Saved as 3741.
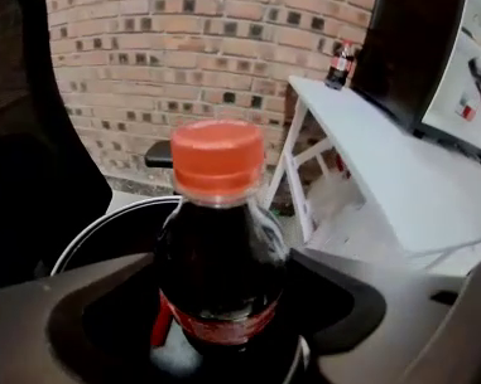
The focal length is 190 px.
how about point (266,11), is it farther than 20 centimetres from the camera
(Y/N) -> Y
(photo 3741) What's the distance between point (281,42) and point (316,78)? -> 17 centimetres
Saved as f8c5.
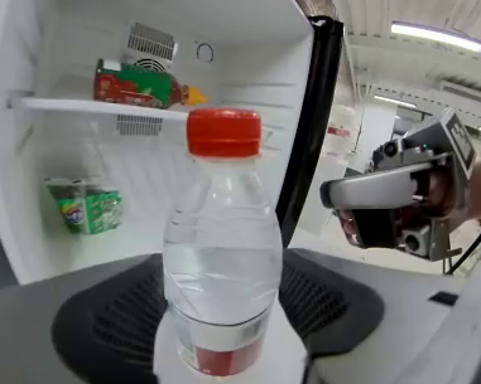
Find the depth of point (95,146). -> 25 centimetres
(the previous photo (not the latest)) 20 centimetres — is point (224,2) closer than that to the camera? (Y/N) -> N
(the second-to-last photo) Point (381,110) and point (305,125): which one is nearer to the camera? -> point (381,110)
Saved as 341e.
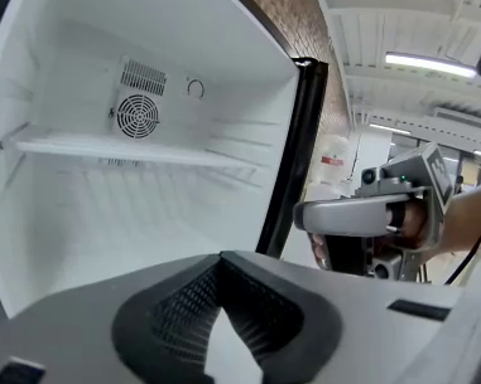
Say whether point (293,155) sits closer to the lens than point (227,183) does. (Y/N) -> Y
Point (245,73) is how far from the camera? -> 32 centimetres
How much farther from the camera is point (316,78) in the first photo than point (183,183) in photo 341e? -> 11 centimetres
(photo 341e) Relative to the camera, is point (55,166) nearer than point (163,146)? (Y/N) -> Y
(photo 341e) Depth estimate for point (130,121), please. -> 29 centimetres
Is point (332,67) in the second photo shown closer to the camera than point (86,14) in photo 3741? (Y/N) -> Y
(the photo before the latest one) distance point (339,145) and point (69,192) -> 170 centimetres
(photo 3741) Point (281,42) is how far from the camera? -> 47 centimetres
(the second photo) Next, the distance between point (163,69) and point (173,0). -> 12 centimetres
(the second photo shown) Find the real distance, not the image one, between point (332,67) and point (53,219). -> 51 centimetres
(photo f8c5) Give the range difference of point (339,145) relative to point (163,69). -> 120 centimetres
